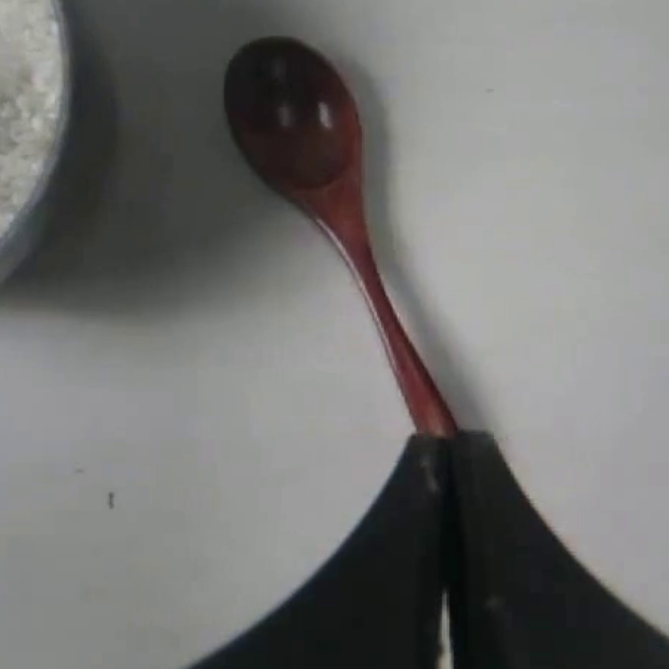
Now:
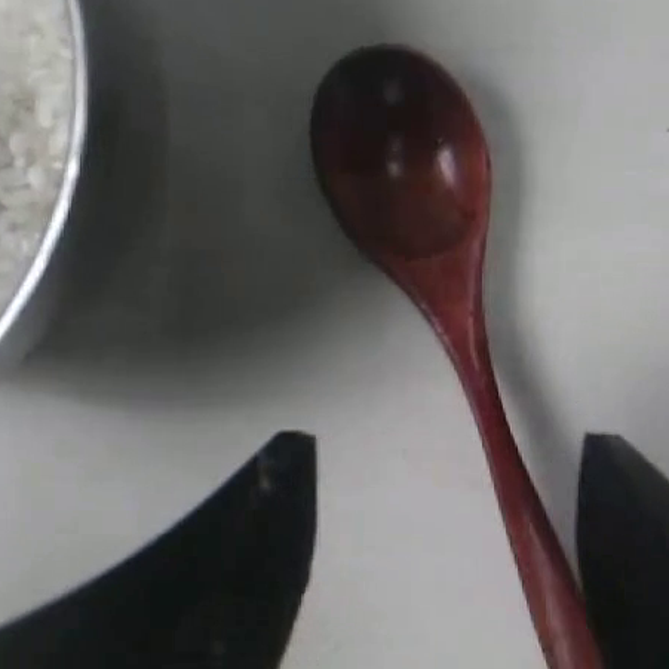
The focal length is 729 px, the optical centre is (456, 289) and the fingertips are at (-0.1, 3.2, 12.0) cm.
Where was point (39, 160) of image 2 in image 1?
[38, 113]
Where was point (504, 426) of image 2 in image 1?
[388, 307]
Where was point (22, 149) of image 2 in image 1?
[26, 105]
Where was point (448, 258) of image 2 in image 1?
[335, 188]
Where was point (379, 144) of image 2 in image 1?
[274, 107]
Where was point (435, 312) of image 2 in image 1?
[329, 226]
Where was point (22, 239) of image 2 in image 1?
[32, 163]
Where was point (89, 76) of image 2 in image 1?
[71, 55]
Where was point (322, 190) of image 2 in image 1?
[236, 144]
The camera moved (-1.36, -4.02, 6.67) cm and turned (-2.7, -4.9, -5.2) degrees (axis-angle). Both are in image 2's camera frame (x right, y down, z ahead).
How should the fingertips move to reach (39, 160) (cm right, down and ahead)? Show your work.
Same point in image 1: (38, 113)
Lens distortion: small
Without the rotation = (38, 113) rotated by (2.7, 4.9, 5.2) degrees = (131, 51)
Parallax in y = 51 - 160 = -109 px
Pixels from centre = 51 - 289 = -238 px
Depth = (focal length × move down - pixels from centre × move ahead) / parallax = (729 × (-4.02) - (-238) × 6.67) / (-109) = (-2930.58 - (-1587.46)) / (-109) = -1343.12 / (-109) = 12.3 cm
Right of the camera ≈ -6.9 cm
Down from the camera ≈ -2.1 cm
From the fingertips = (right, down, depth) - fingertips = (-6.9, -2.1, 12.3) - (-0.1, 3.2, 12.0) = (-6.8, -5.3, 0.3) cm
Between the fingers? no
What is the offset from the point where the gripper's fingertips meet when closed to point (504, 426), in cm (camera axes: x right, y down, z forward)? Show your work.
Same point in image 1: (388, 307)
Lens distortion: small
Without the rotation = (388, 307) rotated by (2.7, 4.9, 5.2) degrees = (451, 269)
Parallax in y = 269 - 426 = -157 px
Pixels from centre = 269 - 289 = -20 px
Depth = (focal length × move down - pixels from centre × move ahead) / parallax = (729 × (-4.02) - (-20) × 6.67) / (-157) = (-2930.58 - (-133.4)) / (-157) = -2797.18 / (-157) = 17.8 cm
Right of the camera = (x - centre x) × depth / focal length = (504 - 456) × 17.8 / 729 = 1.2 cm
Down from the camera = (y - centre y) × depth / focal length = (426 - 289) × 17.8 / 729 = 3.3 cm
From the fingertips = (right, down, depth) - fingertips = (1.2, 3.3, 17.8) - (-0.1, 3.2, 12.0) = (1.3, 0.1, 5.8) cm
Between the fingers? no
